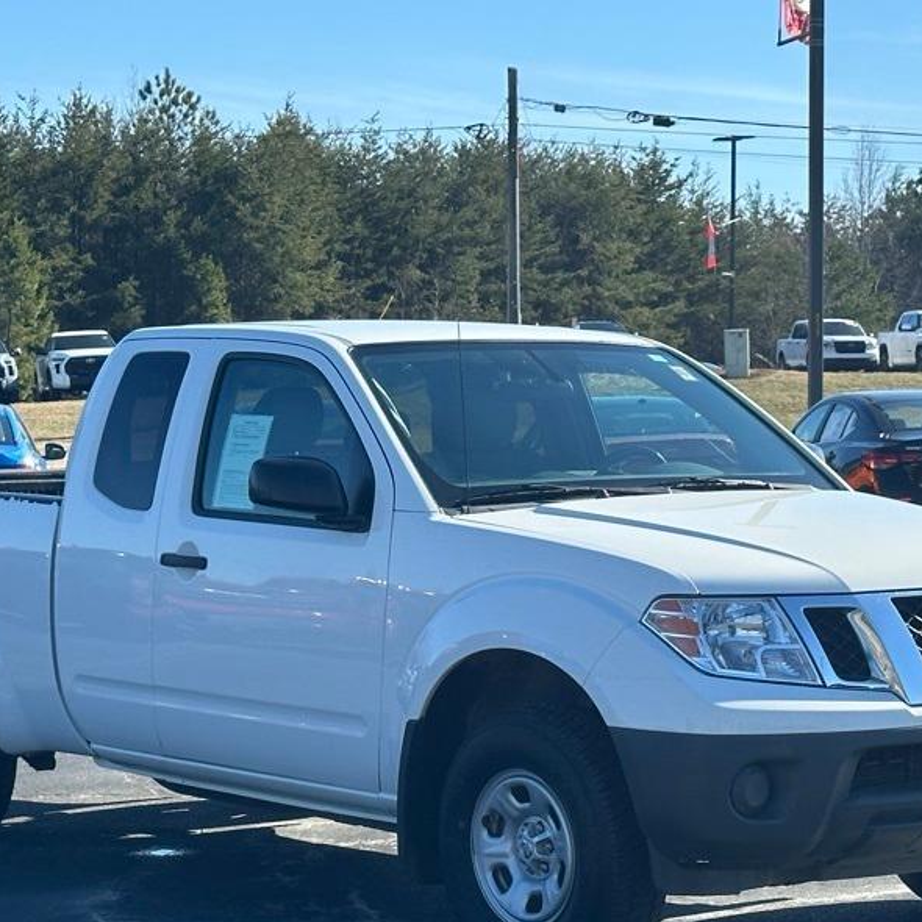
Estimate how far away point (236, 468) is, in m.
7.945
